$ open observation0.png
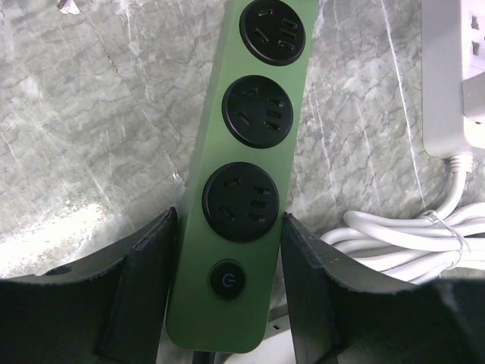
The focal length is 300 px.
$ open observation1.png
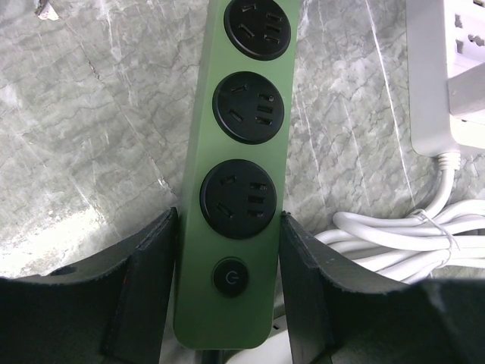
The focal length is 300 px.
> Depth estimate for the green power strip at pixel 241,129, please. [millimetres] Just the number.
133
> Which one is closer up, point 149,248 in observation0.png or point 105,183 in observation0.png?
point 149,248 in observation0.png
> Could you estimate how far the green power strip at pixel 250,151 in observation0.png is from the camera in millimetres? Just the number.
135
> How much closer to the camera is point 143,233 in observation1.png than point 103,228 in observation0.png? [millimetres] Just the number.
34
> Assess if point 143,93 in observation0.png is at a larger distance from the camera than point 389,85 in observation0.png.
no
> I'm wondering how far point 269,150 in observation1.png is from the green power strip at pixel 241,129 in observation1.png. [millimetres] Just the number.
17
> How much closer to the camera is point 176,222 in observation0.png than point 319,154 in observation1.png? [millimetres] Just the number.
49
